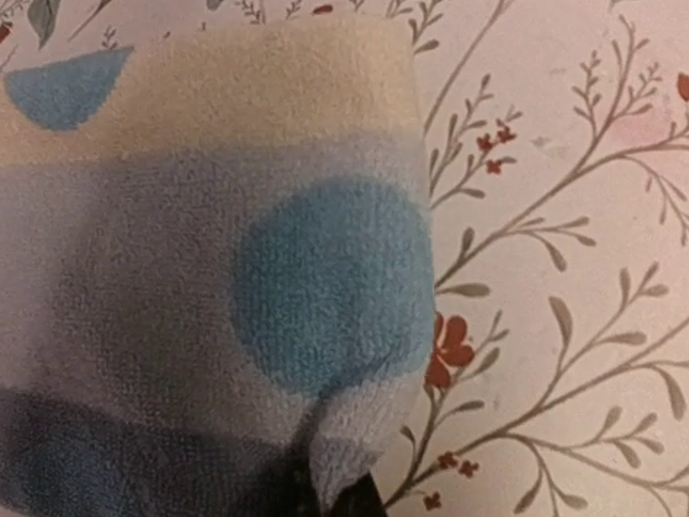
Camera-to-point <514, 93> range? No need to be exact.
~111 millimeters.
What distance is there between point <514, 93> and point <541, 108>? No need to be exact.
~7 millimeters.
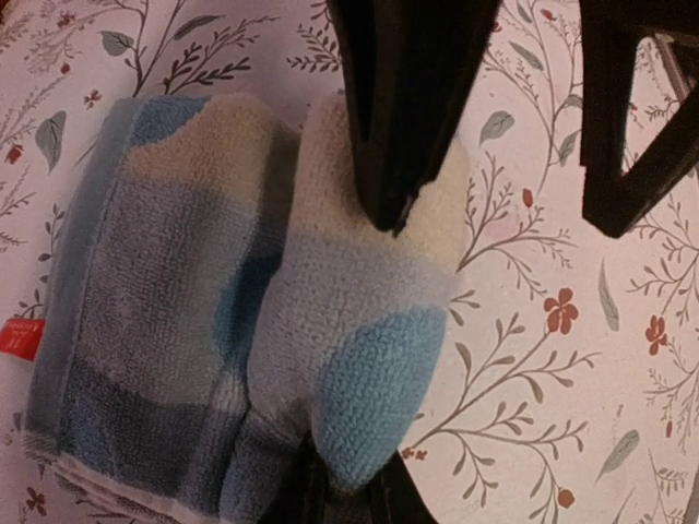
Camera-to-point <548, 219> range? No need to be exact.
~139 millimeters.
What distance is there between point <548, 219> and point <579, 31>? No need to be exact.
~153 millimeters.
